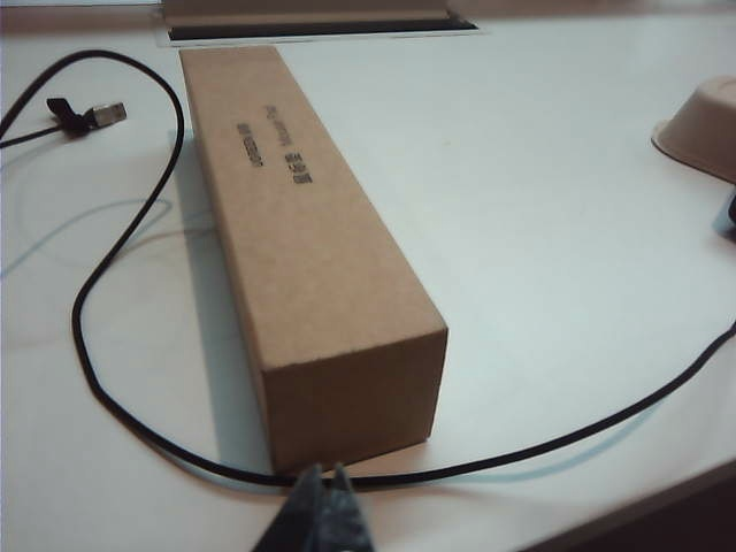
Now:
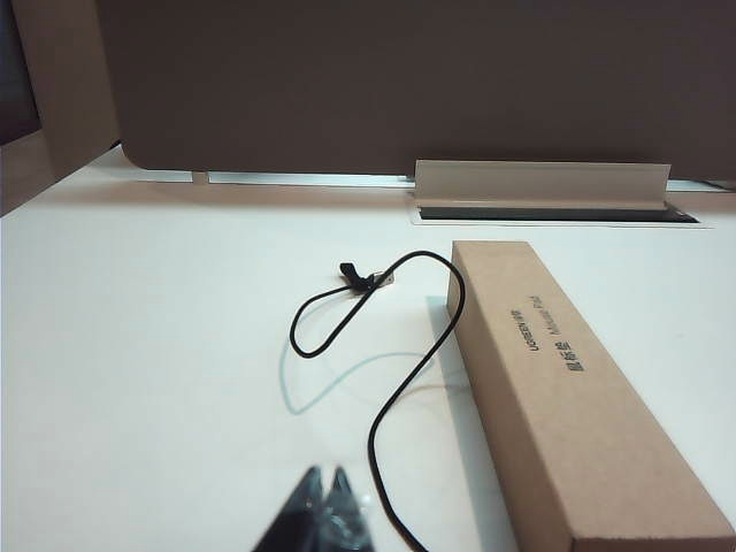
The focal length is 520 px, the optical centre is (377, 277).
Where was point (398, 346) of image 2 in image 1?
[126, 194]
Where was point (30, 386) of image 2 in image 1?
out of view
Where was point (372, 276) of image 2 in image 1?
[90, 112]
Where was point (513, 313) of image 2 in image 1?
[239, 127]
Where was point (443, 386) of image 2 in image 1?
[181, 232]
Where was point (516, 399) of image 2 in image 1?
[225, 226]
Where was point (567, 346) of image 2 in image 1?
[298, 157]
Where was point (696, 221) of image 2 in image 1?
[475, 27]
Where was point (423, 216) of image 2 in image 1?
[174, 37]
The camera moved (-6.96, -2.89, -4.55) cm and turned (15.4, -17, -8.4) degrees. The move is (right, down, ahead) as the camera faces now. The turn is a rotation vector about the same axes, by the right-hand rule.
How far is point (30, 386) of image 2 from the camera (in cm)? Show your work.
Match in image 1: out of view, so can't triangulate
Depth: about 36.6 cm
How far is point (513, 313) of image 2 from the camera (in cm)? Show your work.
Match in image 1: (239, 127)
Lens distortion: small
Without the rotation = (239, 127) rotated by (-15.4, 17, 8.4) degrees = (411, 267)
Parallax in x = 411 - 513 = -102 px
Pixels from centre = 411 - 377 = 34 px
Depth = (focal length * move right - pixels from centre * move ahead) / parallax = (520 * (-6.96) - 34 * (-4.55)) / (-102) = (-3619.2 - (-154.7)) / (-102) = -3464.5 / (-102) = 34.0 cm
